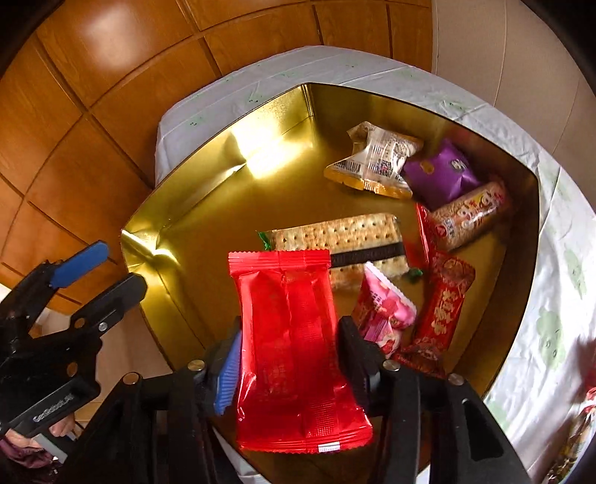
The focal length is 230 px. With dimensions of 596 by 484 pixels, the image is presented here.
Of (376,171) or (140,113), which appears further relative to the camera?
(140,113)

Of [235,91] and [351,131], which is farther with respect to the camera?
[235,91]

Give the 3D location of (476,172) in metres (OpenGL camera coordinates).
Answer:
(0.167, 0.080, -0.146)

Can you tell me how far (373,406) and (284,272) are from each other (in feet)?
0.245

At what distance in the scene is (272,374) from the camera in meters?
0.097

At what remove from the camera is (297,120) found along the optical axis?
0.247 metres

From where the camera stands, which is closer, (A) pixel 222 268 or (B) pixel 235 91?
(A) pixel 222 268

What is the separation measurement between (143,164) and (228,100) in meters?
0.437

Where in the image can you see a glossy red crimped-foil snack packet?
(291, 346)

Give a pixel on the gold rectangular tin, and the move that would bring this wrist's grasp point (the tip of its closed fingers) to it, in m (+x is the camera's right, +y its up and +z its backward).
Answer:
(179, 209), offset (-0.120, 0.090, -0.085)

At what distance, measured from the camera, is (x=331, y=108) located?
0.740 feet

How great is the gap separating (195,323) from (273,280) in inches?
3.81

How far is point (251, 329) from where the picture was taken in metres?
0.105

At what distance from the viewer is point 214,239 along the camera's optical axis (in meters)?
0.198

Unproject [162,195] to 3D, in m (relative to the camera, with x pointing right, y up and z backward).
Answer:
(-0.126, 0.063, -0.190)

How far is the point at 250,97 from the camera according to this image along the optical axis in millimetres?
327

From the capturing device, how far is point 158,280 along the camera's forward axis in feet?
0.618

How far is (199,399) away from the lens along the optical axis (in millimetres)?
61

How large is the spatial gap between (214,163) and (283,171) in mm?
73
